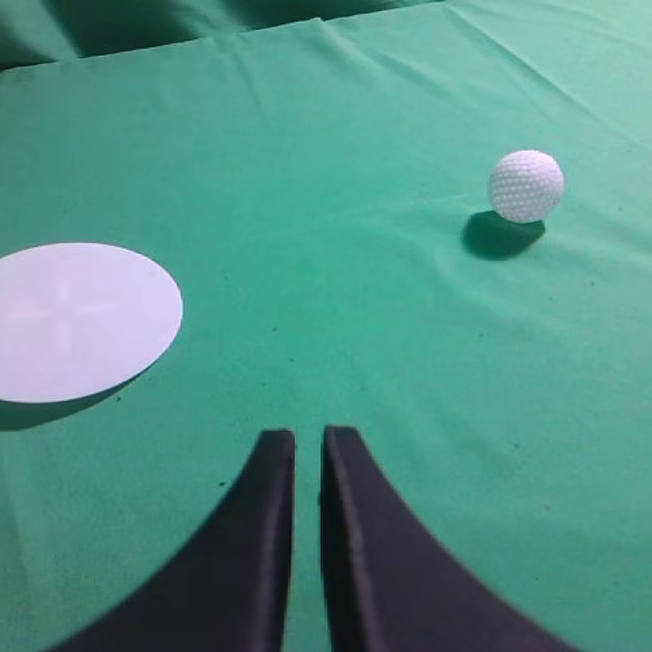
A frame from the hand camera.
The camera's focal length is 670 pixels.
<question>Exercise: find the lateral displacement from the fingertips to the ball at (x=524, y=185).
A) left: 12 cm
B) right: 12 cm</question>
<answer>B) right: 12 cm</answer>
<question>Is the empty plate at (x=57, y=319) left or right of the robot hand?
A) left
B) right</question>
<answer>A) left</answer>
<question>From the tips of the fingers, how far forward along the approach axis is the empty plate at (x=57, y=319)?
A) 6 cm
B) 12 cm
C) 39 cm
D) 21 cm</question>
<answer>D) 21 cm</answer>
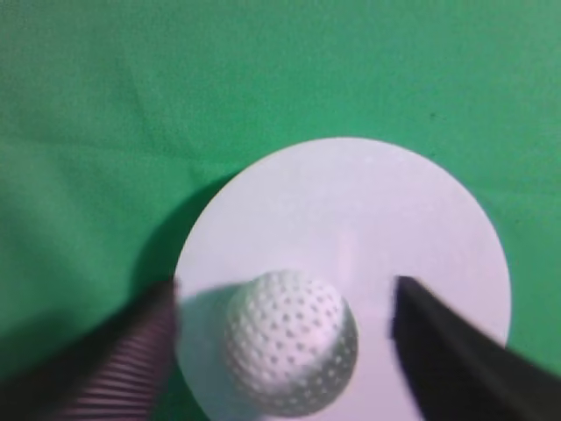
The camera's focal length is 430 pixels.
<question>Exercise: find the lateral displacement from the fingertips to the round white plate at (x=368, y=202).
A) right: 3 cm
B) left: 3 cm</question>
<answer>A) right: 3 cm</answer>
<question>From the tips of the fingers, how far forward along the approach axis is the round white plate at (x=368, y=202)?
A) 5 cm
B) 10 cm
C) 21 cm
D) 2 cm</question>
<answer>A) 5 cm</answer>
